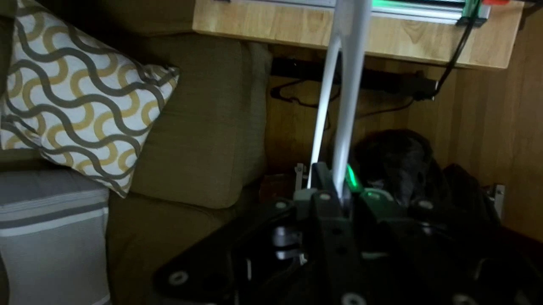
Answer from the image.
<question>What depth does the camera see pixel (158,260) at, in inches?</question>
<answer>41.7 inches.</answer>
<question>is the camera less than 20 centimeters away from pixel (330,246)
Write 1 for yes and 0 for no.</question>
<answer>1</answer>
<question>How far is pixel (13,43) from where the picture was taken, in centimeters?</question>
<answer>89.8 centimeters.</answer>
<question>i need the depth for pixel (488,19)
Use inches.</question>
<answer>20.5 inches.</answer>
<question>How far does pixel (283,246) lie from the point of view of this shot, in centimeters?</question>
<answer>12.1 centimeters.</answer>
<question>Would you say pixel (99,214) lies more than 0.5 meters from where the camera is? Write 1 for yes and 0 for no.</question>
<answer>1</answer>
